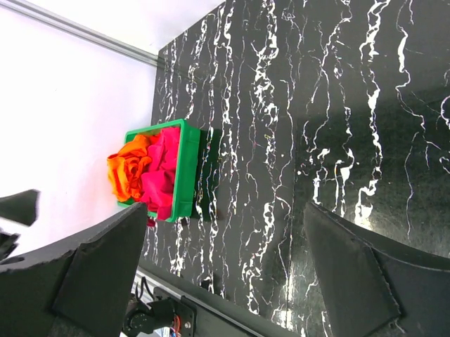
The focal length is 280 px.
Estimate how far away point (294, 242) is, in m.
0.452
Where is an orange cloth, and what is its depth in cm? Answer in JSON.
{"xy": [129, 163], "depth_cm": 74.7}
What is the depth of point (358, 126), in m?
0.395
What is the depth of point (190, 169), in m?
0.670
